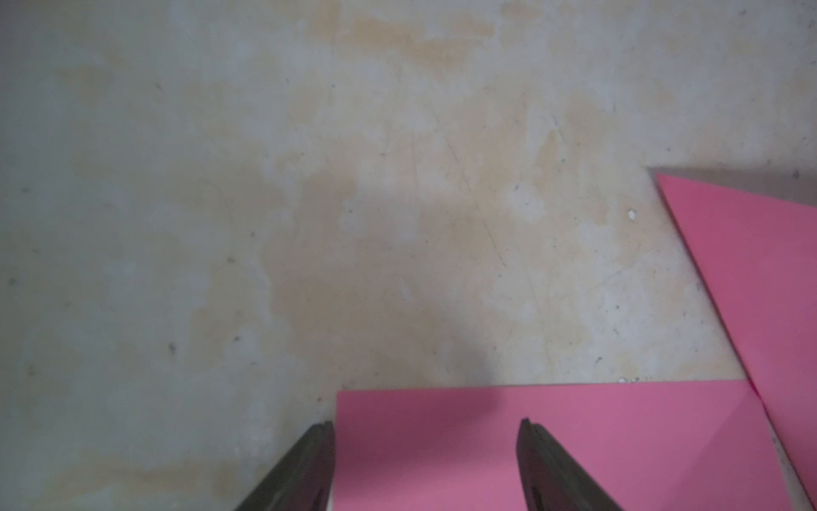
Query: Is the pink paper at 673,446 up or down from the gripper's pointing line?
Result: Down.
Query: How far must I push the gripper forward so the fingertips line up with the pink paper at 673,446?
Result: Roughly 0.012 metres.
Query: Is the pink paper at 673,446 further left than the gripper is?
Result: No.
